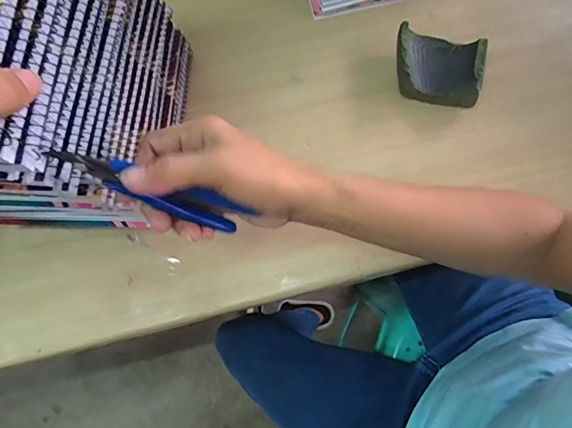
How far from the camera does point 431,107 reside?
40.9 cm

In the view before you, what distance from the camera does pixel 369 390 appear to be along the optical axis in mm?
520

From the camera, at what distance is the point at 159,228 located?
0.896 feet

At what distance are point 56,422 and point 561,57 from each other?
5.074ft

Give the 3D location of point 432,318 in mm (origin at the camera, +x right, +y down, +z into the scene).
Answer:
(201, 142, 530)

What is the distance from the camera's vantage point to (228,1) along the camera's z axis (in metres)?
0.50

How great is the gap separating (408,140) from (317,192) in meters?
0.20

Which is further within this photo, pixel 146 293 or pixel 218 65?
pixel 218 65

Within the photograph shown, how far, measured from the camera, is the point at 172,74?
40.3 cm

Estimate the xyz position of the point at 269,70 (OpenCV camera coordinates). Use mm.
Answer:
(-17, -163, 451)

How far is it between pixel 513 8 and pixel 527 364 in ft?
1.31

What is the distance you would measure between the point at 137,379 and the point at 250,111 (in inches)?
43.91

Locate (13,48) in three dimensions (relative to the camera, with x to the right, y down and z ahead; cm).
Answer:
(-13.3, -8.3, 21.2)

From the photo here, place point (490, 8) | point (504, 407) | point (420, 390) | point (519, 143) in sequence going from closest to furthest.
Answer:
point (504, 407) → point (519, 143) → point (490, 8) → point (420, 390)

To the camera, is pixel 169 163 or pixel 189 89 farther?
pixel 189 89

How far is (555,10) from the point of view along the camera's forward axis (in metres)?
0.43

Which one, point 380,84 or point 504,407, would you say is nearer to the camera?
point 504,407

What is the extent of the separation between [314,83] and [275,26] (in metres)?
0.10

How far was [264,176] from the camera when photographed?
0.799ft

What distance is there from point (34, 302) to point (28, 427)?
3.767ft

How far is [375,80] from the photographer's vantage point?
422 millimetres

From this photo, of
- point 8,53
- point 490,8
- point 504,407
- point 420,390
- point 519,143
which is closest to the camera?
point 8,53

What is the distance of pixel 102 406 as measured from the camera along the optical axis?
1.30 m
